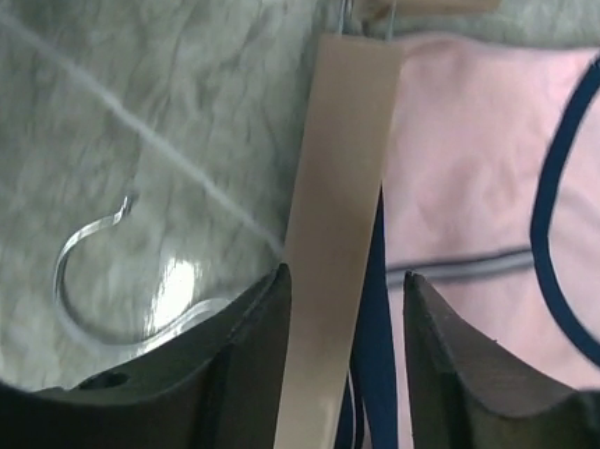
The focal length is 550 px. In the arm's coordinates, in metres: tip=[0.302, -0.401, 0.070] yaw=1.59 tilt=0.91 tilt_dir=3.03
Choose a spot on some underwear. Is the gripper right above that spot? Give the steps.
Underwear: at (576, 211)
Where the gripper would land: (335, 273)
Gap right in the picture: about 0.097 m
Gap up in the picture: about 0.023 m
Picture right, in the arm's axes = (cos(yaw), sin(yaw)) = (cos(1.59), sin(1.59)) = (-0.019, 1.000)
Picture up, in the arm's axes = (-sin(yaw), cos(yaw)) = (-1.000, -0.019)
Move = gap right * picture right + gap up * picture up = 0.097 * (-0.019, 1.000) + 0.023 * (-1.000, -0.019) = (-0.025, 0.097) m
New position = tip + move = (0.302, -0.401) + (-0.025, 0.097) = (0.277, -0.304) m
Length of the move = sqrt((-0.025)^2 + 0.097^2) = 0.100 m
Lined up (within 0.02 m)? 0.100 >= 0.02, so no
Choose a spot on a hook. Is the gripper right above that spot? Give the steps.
Hook: at (78, 329)
Where the gripper would land: (335, 273)
Gap right in the picture: about -0.086 m
Gap up in the picture: about -0.021 m
Picture right, in the arm's axes = (cos(yaw), sin(yaw)) = (cos(1.59), sin(1.59)) = (-0.019, 1.000)
Picture up, in the arm's axes = (-sin(yaw), cos(yaw)) = (-1.000, -0.019)
Move = gap right * picture right + gap up * picture up = -0.086 * (-0.019, 1.000) + (-0.021) * (-1.000, -0.019) = (0.023, -0.086) m
New position = tip + move = (0.302, -0.401) + (0.023, -0.086) = (0.325, -0.487) m
Length of the move = sqrt(0.023^2 + (-0.086)^2) = 0.089 m
Lined up (within 0.02 m)? 0.089 >= 0.02, so no
